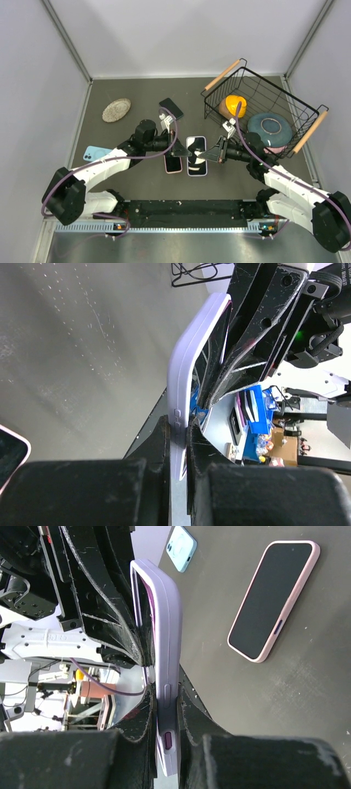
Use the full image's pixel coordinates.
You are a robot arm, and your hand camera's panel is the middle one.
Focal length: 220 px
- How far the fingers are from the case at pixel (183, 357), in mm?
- The distance separating the case at pixel (183, 357) from the fingertips is 63 millimeters.
